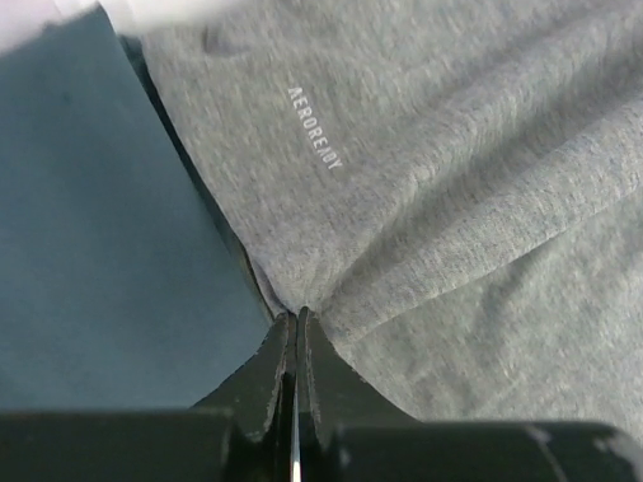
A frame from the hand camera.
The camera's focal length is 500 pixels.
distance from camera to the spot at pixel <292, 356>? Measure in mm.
105 millimeters
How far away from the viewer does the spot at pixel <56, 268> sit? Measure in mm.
174 millimeters
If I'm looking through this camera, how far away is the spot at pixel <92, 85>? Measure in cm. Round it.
17 centimeters
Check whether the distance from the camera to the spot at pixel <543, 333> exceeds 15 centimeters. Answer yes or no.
yes
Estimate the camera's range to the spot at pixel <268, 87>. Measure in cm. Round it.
20 centimeters
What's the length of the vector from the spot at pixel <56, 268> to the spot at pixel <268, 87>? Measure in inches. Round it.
4 inches
